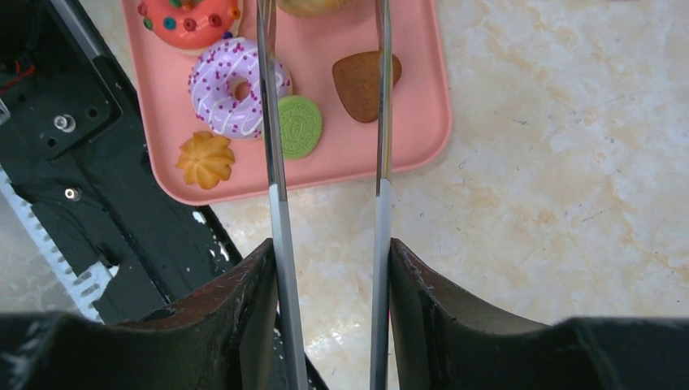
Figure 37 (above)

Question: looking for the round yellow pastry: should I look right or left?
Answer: Left.

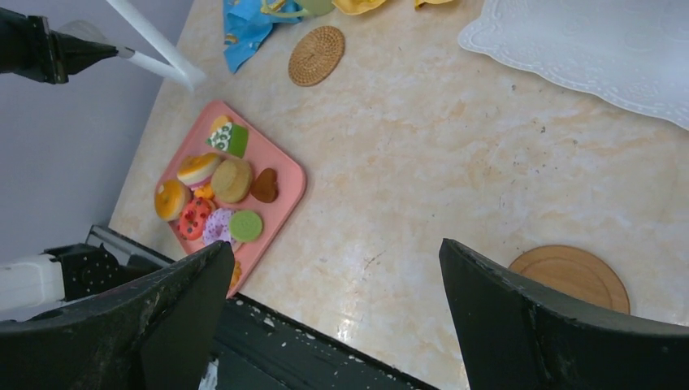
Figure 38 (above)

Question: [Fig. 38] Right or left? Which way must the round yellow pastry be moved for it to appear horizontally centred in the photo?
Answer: Right.

